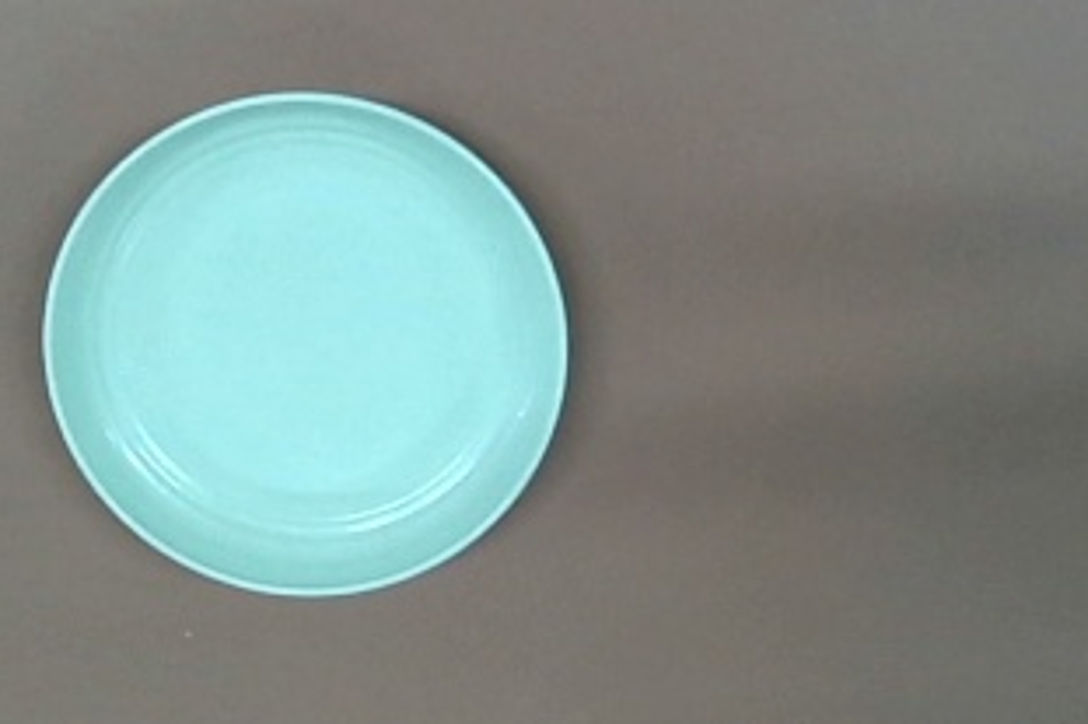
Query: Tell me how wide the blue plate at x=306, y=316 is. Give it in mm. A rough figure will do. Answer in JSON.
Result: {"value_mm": 198}
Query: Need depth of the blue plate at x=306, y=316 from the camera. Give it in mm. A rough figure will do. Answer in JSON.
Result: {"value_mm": 531}
